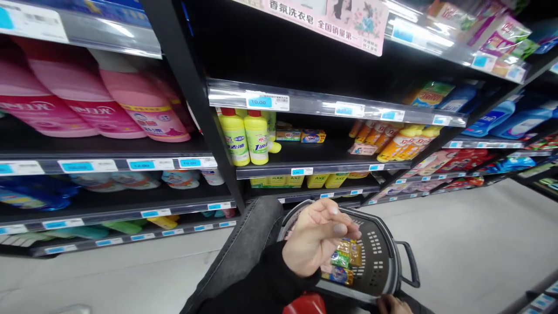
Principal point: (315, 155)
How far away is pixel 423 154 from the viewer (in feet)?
2.173

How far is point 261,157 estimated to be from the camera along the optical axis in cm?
43.5

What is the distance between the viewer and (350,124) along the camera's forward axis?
2.579 ft

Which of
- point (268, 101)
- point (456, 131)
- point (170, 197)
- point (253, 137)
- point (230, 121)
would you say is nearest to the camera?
point (268, 101)

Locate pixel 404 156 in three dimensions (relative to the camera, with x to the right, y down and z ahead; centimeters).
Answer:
(42.0, 0.5, 66.4)

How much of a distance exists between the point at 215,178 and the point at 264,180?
20.9 centimetres

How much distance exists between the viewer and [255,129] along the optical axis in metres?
0.361

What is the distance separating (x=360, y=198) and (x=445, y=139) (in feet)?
2.464

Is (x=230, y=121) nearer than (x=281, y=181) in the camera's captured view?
Yes

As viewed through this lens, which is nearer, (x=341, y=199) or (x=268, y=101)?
(x=268, y=101)

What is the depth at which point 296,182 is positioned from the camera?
69.1 cm

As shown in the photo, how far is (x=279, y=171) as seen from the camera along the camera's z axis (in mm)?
910

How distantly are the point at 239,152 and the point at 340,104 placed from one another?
32.4 cm

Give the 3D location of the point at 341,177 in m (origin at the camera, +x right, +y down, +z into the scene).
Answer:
(0.126, 0.147, 0.702)

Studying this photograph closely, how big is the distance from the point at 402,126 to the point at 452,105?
278mm

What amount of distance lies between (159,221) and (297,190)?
68.2 cm

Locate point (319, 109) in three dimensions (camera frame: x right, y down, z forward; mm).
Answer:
(7, -137, 311)

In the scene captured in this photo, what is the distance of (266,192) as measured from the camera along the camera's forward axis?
72.9cm

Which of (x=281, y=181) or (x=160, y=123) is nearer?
(x=160, y=123)

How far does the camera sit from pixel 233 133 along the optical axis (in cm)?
34.9

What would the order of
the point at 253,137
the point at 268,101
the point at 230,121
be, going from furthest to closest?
the point at 253,137 → the point at 230,121 → the point at 268,101

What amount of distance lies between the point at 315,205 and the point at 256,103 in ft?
0.863

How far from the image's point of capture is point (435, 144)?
2.015ft
